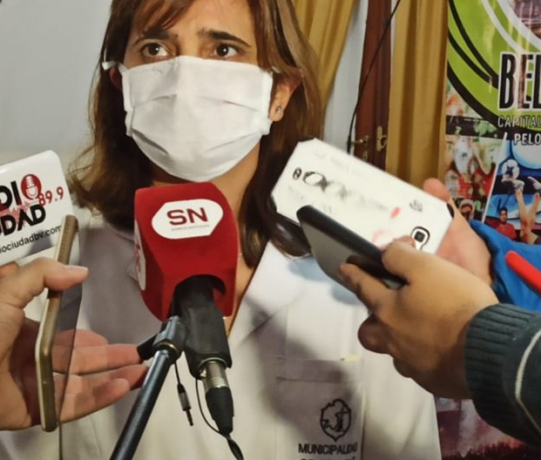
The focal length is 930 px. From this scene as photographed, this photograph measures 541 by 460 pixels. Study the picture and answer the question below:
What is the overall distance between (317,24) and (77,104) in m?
1.26

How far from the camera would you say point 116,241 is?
4.33 ft

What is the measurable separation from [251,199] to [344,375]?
312 mm

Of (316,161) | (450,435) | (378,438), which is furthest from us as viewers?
(450,435)

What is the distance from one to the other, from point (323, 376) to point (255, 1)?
21.0 inches

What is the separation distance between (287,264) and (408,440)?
29 centimetres

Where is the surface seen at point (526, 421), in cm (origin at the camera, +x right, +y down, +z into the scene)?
(20, 15, 72)

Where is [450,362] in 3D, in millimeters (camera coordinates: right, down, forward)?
(164, 121, 847)

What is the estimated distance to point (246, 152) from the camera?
1.38 m

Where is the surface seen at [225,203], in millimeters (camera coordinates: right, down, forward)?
(-46, -27, 944)

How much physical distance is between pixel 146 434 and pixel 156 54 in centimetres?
53

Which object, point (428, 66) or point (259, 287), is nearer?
point (259, 287)

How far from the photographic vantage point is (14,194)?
1.04m

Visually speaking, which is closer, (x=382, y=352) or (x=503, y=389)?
(x=503, y=389)

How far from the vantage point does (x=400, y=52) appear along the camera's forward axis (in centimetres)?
441

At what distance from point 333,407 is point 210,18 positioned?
561mm

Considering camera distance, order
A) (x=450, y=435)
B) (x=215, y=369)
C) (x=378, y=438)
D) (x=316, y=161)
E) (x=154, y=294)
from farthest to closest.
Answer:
(x=450, y=435) → (x=378, y=438) → (x=316, y=161) → (x=154, y=294) → (x=215, y=369)

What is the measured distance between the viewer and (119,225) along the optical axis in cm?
134

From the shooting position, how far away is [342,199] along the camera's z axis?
101 cm

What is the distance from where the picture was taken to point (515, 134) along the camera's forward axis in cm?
276

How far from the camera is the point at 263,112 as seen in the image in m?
1.36

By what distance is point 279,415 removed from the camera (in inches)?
48.5

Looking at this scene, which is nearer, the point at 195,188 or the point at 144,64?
the point at 195,188
